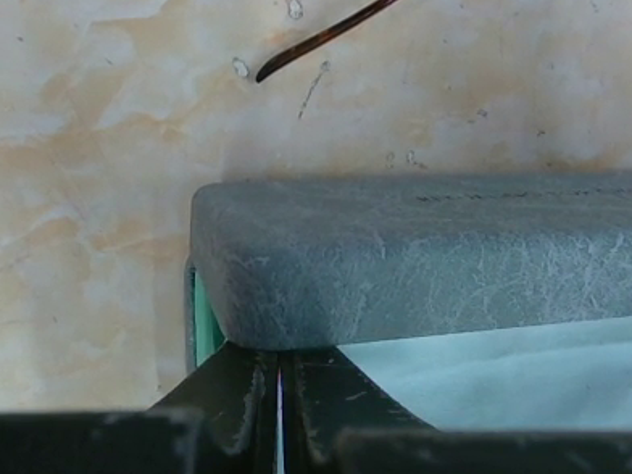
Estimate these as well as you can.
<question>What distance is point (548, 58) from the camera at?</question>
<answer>The camera is 20.7 cm from point (548, 58).</answer>
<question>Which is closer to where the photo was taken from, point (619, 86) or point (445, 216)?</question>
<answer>Should be point (445, 216).</answer>
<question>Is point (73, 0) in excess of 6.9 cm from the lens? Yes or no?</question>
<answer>Yes.</answer>
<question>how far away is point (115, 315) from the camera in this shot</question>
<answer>The camera is 17.2 cm from point (115, 315).</answer>
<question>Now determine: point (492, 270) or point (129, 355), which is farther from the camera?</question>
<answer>That would be point (129, 355).</answer>
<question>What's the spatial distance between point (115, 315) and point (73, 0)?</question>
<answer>Close to 8.6 cm.</answer>
